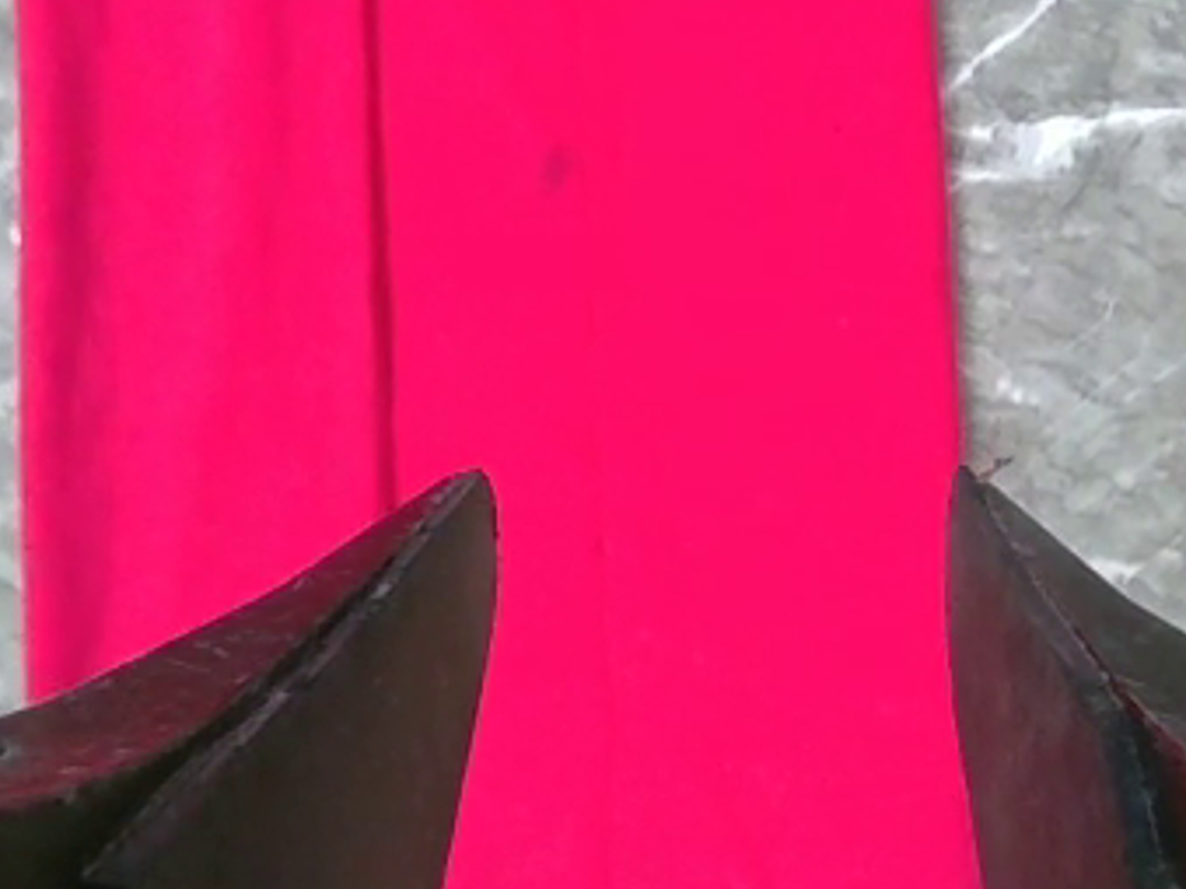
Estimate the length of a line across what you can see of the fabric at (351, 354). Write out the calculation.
Actual span ~ 24.3 cm
Opposite edges: (27, 377), (952, 314)
Apparent span = sqrt((952 - 27)**2 + (377 - 314)**2) = 927 px
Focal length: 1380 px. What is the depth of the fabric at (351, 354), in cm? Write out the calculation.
Depth = focal length * actual span / apparent span = 1380 * 24.3 / 927 = 36.2 cm
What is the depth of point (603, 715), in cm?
34.8
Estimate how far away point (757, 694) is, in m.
0.341
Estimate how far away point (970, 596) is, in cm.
13.0
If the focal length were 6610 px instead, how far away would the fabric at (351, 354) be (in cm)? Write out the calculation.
Depth = focal length * actual span / apparent span = 6610 * 24.3 / 927 = 173.3 cm
